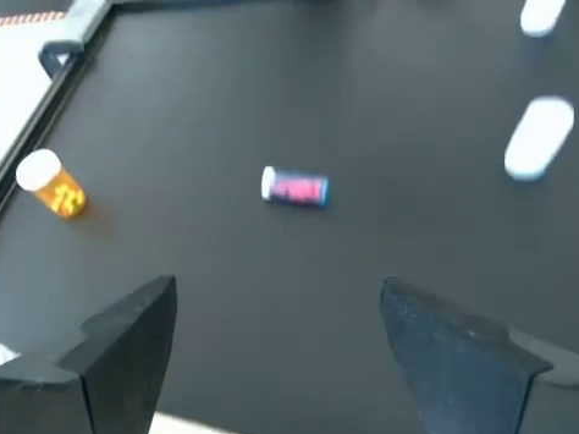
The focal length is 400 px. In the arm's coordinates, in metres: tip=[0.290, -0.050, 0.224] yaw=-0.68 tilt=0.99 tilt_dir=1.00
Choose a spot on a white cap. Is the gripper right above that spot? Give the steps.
White cap: at (38, 169)
Where the gripper would land: (310, 426)
Gap right in the image ~ -0.255 m
Gap up in the image ~ 0.237 m
Image right, in the arm's axes = (cos(yaw), sin(yaw)) = (cos(-0.68), sin(-0.68)) = (0.778, -0.629)
Image up, in the arm's axes = (-sin(yaw), cos(yaw)) = (0.629, 0.778)
Move = gap right * image right + gap up * image up = -0.255 * (0.778, -0.629) + 0.237 * (0.629, 0.778) = (-0.049, 0.345) m
Goal = tip + move = (0.290, -0.050) + (-0.049, 0.345) = (0.241, 0.295) m
Length of the move = sqrt((-0.049)**2 + 0.345**2) = 0.348 m
Lined up (within 0.02 m)? 0.348 >= 0.02, so no
